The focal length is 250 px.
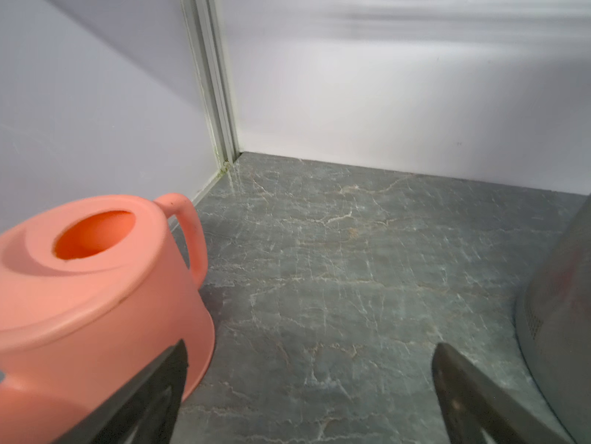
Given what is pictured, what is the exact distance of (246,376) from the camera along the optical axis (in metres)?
0.20

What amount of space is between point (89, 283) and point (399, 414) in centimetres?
20.6

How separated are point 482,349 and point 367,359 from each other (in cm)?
9.6

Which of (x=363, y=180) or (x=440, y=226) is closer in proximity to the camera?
(x=440, y=226)

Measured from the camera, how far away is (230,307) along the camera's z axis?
0.24 meters

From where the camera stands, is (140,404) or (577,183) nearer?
(140,404)

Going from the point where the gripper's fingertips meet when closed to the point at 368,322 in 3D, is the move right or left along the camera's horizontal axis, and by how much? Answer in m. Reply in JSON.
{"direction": "right", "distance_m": 0.064}

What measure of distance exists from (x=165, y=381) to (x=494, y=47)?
44.7cm

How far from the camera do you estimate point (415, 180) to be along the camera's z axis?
1.270 ft

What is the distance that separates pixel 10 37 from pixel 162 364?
26.6 cm

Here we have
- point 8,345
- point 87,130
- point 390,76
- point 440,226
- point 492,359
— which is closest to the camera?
point 8,345

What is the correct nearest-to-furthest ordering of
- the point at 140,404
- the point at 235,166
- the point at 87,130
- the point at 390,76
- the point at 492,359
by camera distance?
the point at 140,404
the point at 492,359
the point at 87,130
the point at 390,76
the point at 235,166

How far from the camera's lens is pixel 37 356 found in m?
0.11

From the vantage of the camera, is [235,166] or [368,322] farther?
[235,166]

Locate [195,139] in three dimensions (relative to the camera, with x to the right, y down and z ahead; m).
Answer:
(-0.162, -0.126, 0.410)

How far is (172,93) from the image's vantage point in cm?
35.2

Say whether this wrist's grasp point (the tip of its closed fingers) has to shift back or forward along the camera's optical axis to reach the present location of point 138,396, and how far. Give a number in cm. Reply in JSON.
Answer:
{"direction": "back", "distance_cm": 2.2}

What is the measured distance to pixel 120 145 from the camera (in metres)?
0.29

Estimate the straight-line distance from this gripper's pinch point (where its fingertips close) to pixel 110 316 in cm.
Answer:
9.1

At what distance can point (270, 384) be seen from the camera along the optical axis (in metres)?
0.19

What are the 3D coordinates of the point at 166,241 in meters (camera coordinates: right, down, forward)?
(-0.073, 0.010, 0.143)

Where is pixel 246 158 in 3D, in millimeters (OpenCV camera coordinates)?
(-87, -108, 454)

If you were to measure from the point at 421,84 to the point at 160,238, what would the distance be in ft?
1.25

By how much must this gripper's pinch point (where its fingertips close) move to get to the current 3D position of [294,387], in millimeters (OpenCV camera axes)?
(-3, 68, 97)

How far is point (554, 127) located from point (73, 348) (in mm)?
539

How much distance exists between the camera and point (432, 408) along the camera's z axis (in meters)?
0.18

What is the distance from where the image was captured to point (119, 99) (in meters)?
0.28
